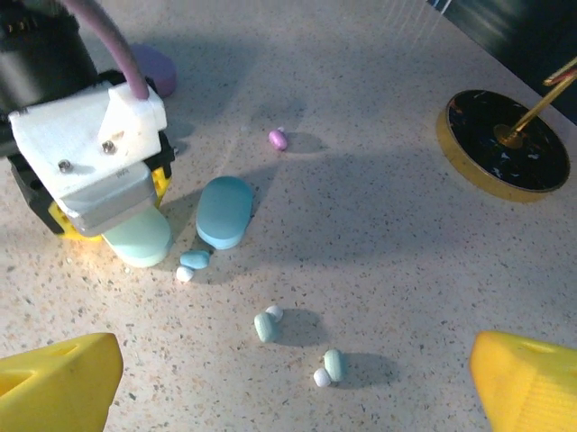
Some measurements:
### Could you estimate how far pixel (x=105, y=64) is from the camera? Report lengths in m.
0.358 m

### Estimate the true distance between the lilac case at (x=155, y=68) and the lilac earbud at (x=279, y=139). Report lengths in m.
0.135 m

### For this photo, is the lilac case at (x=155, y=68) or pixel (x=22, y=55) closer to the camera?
pixel (x=22, y=55)

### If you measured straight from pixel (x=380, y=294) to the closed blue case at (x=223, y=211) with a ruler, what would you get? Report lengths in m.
0.144 m

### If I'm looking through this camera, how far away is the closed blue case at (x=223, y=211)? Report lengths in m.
0.270 m

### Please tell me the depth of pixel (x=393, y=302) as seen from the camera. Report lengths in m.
0.290 m

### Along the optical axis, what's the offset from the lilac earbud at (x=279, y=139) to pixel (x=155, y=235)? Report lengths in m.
-0.085 m

